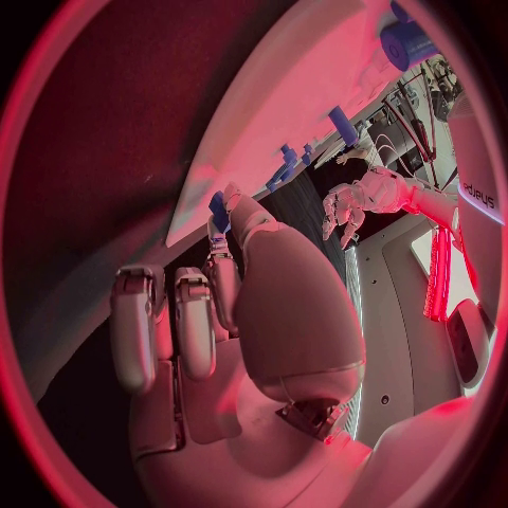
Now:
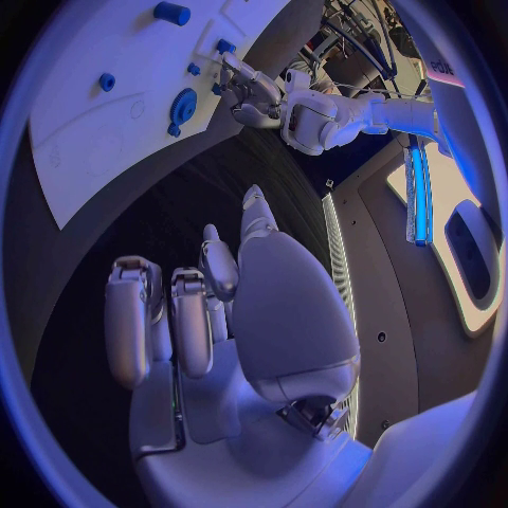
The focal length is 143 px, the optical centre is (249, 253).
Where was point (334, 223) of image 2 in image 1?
[355, 278]
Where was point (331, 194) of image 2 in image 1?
[355, 248]
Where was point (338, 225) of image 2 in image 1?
[358, 281]
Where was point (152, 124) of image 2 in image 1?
[259, 184]
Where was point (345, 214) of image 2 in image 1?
[367, 271]
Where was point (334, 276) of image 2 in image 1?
hidden
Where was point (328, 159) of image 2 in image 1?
hidden
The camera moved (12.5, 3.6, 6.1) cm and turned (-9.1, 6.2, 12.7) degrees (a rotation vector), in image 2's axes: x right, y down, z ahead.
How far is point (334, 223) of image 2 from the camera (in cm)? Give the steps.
In image 1: (355, 278)
Lens distortion: too large to triangulate
Depth ≈ 204.2 cm
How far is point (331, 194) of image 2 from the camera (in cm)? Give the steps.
In image 1: (355, 248)
Lens distortion: too large to triangulate
Depth ≈ 242.7 cm
